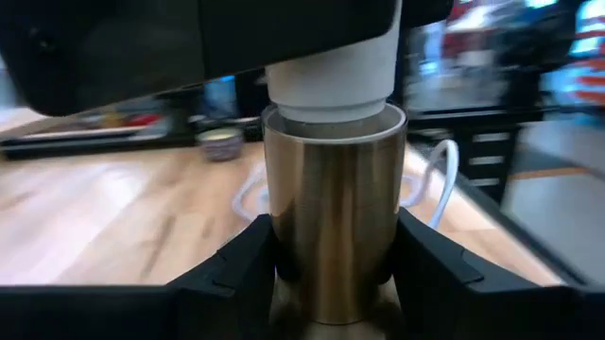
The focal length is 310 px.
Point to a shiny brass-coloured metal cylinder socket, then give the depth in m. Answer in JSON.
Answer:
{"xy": [331, 207], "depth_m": 0.073}

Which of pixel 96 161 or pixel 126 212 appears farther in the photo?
pixel 96 161

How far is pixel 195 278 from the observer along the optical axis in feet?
0.20

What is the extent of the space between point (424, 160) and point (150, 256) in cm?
32.5

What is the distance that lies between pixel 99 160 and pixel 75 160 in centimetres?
4.4

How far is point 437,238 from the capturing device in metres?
0.08

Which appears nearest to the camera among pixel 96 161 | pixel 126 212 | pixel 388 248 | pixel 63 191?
pixel 388 248

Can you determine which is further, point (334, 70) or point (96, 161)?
point (96, 161)

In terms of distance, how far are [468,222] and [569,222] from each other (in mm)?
1541

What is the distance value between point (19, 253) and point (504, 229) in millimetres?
405

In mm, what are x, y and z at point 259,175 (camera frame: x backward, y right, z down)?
(-379, -56, 3)

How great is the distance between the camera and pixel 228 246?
7.6cm

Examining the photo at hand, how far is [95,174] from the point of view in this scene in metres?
0.41

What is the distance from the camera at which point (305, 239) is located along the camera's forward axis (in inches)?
3.08

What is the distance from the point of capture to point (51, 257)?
0.825 ft

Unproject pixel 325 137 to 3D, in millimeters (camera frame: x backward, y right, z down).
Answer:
(-69, 5, -8)

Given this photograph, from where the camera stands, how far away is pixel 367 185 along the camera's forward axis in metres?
0.07

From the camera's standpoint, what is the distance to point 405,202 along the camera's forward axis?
0.976 feet
